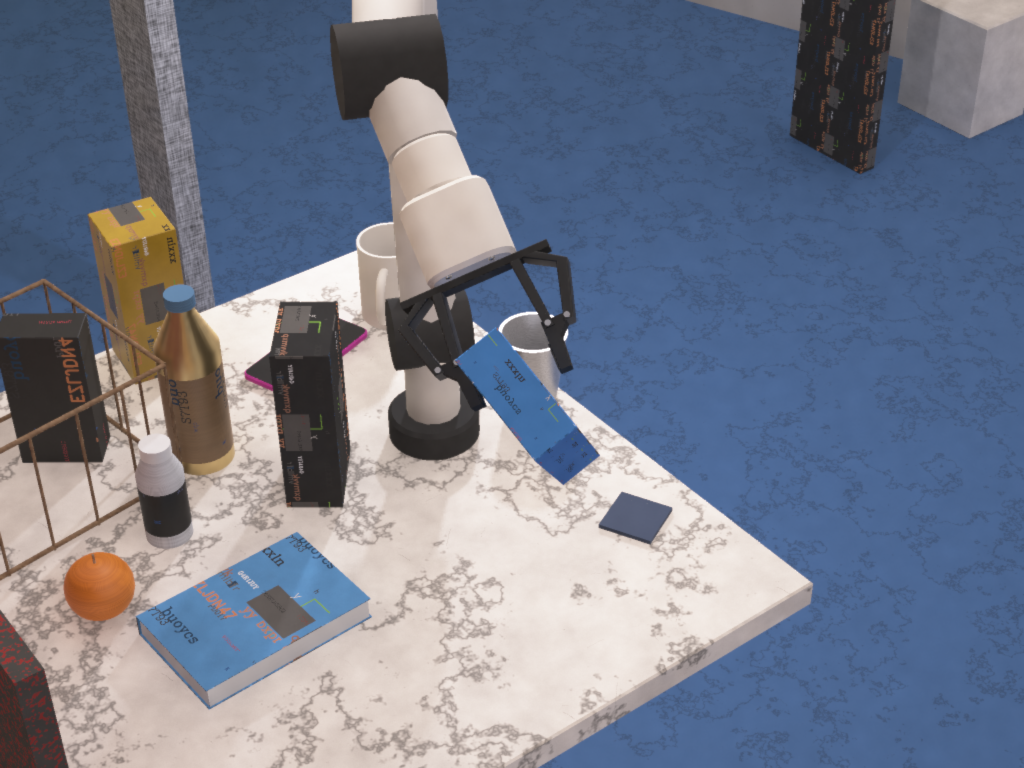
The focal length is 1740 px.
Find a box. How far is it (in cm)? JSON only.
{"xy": [310, 403], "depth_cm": 165.6}
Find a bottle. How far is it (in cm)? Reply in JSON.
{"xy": [194, 385], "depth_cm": 171.0}
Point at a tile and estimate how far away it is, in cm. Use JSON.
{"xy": [635, 517], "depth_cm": 171.2}
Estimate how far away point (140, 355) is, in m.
1.883
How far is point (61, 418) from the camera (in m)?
1.623
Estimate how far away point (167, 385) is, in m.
1.704
